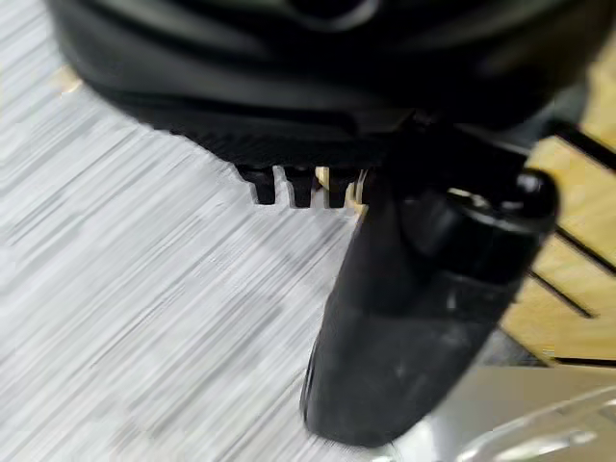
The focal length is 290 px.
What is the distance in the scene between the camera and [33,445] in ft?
2.043

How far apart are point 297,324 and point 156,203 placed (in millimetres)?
485

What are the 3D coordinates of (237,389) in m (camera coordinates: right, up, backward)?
(-0.180, -0.301, -0.610)

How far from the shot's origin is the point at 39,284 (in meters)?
0.728

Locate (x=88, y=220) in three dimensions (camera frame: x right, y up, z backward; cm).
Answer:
(-61.6, 6.1, -76.5)

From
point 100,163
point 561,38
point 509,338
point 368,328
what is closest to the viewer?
point 561,38

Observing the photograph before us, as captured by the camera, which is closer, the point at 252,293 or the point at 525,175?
the point at 525,175

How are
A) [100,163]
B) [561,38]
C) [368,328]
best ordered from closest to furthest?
[561,38] → [368,328] → [100,163]

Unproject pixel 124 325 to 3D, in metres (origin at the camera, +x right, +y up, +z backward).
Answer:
(-0.456, -0.187, -0.673)

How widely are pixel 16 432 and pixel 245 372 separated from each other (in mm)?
543

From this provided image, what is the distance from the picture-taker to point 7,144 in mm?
884

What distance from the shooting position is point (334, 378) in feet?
0.273

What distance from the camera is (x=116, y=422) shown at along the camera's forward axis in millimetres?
617

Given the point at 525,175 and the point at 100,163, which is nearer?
the point at 525,175

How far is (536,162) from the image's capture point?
22.3cm

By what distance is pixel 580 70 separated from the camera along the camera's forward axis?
5.2cm

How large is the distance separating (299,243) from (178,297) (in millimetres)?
307

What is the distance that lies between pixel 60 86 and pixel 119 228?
1.977ft

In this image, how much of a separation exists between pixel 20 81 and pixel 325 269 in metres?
1.238

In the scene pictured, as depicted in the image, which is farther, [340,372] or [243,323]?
[243,323]

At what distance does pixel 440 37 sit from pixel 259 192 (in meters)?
0.127

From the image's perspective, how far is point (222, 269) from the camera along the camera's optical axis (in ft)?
2.251

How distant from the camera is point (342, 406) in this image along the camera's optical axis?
8.3 centimetres
